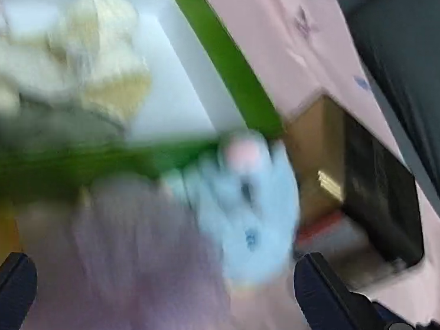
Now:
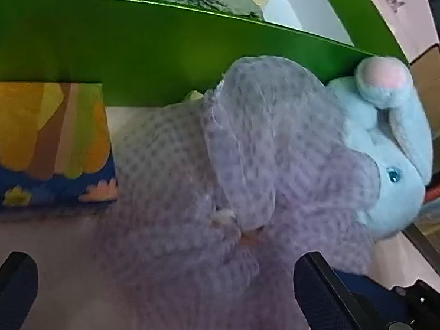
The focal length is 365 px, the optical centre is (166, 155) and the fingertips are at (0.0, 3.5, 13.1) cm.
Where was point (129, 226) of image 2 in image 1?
[41, 304]
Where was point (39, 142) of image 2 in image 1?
out of view
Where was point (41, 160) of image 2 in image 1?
out of view
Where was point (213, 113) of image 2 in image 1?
[76, 237]
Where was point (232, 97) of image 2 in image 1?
[94, 227]
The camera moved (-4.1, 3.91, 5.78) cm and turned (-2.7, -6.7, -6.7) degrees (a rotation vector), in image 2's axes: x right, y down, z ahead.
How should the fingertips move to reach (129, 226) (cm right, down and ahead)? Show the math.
Match in image 1: (41, 304)
Lens distortion: too large to triangulate
Estimated depth ≈ 13.2 cm
Right of the camera = (x − centre x) × depth / focal length = (129 − 166) × 13.2 / 365 = -1.3 cm
Down from the camera = (y − centre y) × depth / focal length = (226 − 155) × 13.2 / 365 = 2.6 cm
Offset = (right, down, depth) − fingertips = (-1.3, 2.6, 13.2) − (0.0, 3.5, 13.1) = (-1.3, -0.9, 0.1) cm
Between the fingers? yes
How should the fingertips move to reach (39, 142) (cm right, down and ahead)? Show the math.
Match in image 1: out of view, so can't triangulate
Estimated depth ≈ 12.5 cm
Right of the camera ≈ -4.6 cm
Down from the camera ≈ -0.5 cm
Offset = (right, down, depth) − fingertips = (-4.6, -0.5, 12.5) − (0.0, 3.5, 13.1) = (-4.6, -4.0, -0.6) cm
Between the fingers? no
